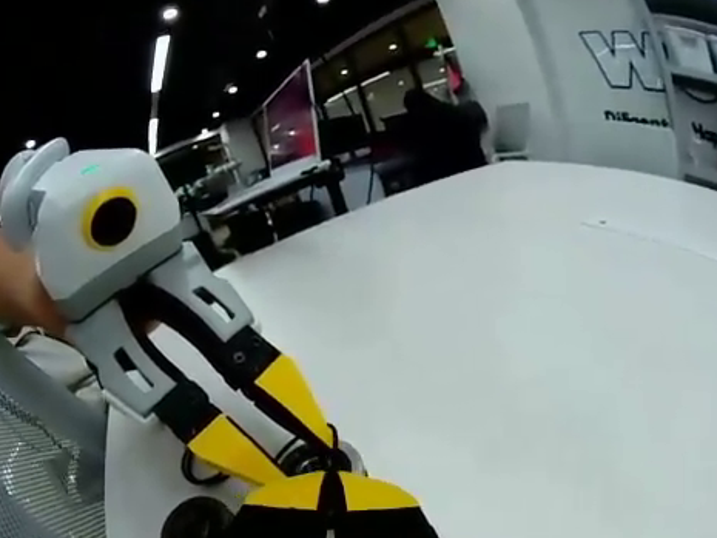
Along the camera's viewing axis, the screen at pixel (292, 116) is 67.3 centimetres out.
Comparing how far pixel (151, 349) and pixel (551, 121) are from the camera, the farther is pixel (551, 121).
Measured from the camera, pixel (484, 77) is 187.0 centimetres away.
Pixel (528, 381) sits 16.5 centimetres from the camera.
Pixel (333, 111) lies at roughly 364.7 centimetres from the camera.
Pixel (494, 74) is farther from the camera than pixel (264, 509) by 173.2 centimetres.
